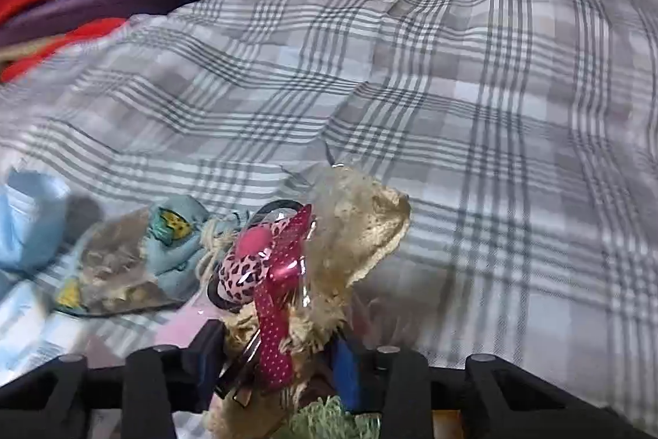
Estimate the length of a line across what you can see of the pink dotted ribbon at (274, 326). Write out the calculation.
Physical span ≈ 5.0 cm
Opposite edges: (267, 389), (286, 227)
Span in the image = √((286 − 267)² + (389 − 227)²) = 163 px
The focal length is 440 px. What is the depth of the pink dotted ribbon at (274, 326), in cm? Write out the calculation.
Distance from the camera = focal length × physical span ÷ span in the image = 440 × 5.0 ÷ 163 = 13.5 cm
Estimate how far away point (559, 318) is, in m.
0.183
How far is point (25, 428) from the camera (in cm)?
5.5
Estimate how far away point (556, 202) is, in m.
0.244
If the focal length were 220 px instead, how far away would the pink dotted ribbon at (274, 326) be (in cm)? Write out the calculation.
Distance from the camera = focal length × physical span ÷ span in the image = 220 × 5.0 ÷ 163 = 6.7 cm
